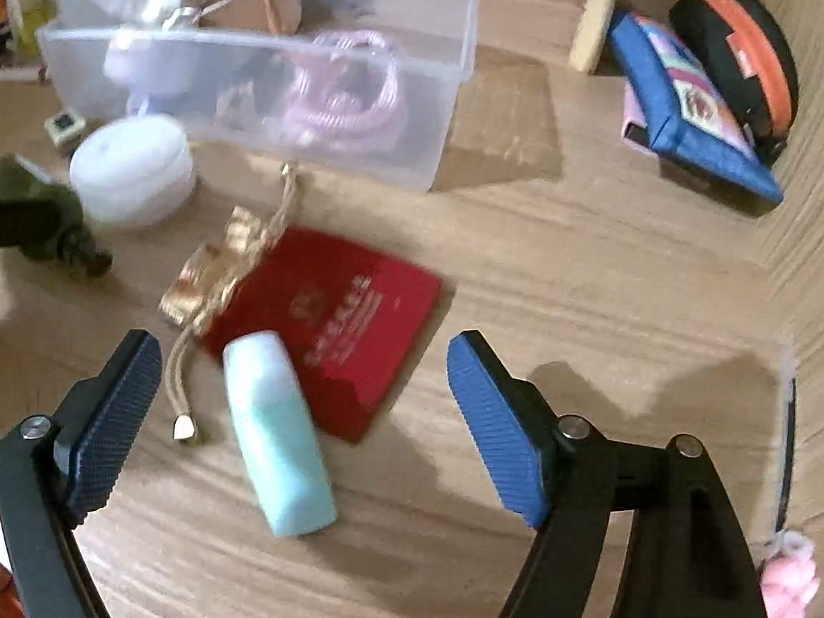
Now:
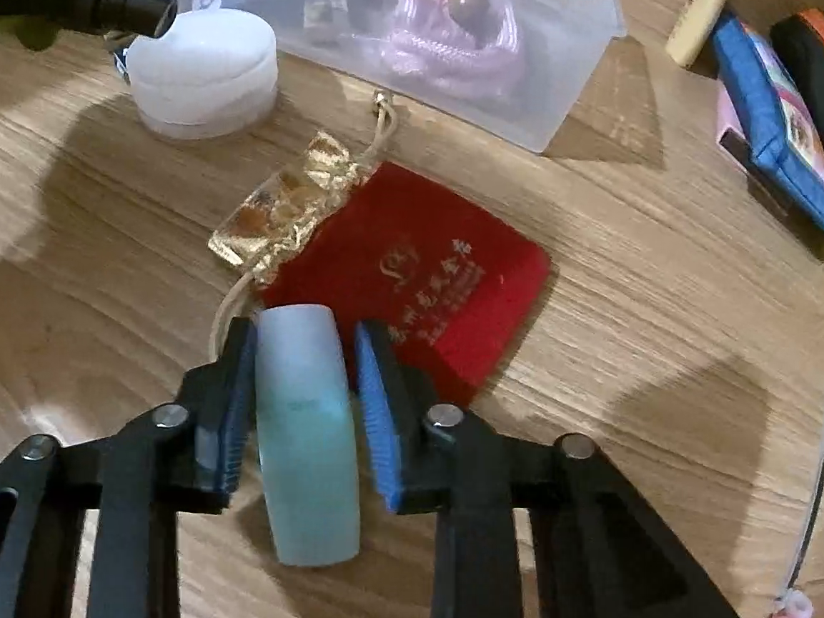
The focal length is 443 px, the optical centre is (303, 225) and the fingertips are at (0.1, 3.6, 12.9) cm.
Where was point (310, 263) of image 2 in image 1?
[235, 314]
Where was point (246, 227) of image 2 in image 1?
[185, 290]
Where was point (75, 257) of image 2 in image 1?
[49, 328]
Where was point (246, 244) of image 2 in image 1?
[186, 304]
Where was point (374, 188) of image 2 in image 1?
[281, 247]
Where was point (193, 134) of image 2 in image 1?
[130, 223]
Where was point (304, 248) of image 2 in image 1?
[229, 303]
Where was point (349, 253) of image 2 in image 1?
[265, 302]
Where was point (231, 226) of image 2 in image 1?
[173, 290]
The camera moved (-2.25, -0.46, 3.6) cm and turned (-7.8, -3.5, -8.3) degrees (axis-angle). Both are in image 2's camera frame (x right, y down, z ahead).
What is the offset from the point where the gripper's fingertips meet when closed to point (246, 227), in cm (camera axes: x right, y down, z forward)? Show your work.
Same point in image 1: (185, 290)
Lens distortion: too large to triangulate
Depth by eye ~ 14.2 cm
Right of the camera = (x - centre x) * depth / focal length = (246 - 303) * 14.2 / 443 = -1.8 cm
Down from the camera = (y - centre y) * depth / focal length = (227 - 225) * 14.2 / 443 = 0.1 cm
From the fingertips = (right, down, depth) - fingertips = (-1.8, 0.1, 14.2) - (0.1, 3.6, 12.9) = (-1.9, -3.5, 1.3) cm
Would closing now pinch that exact spot? no
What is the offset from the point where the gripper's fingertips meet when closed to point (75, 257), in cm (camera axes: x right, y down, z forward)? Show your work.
Same point in image 1: (49, 328)
Lens distortion: too large to triangulate
Depth by eye ~ 14.4 cm
Right of the camera ~ -8.2 cm
Down from the camera ~ 1.2 cm
From the fingertips = (right, down, depth) - fingertips = (-8.2, 1.2, 14.4) - (0.1, 3.6, 12.9) = (-8.3, -2.4, 1.5) cm
Would closing now pinch that exact spot? no
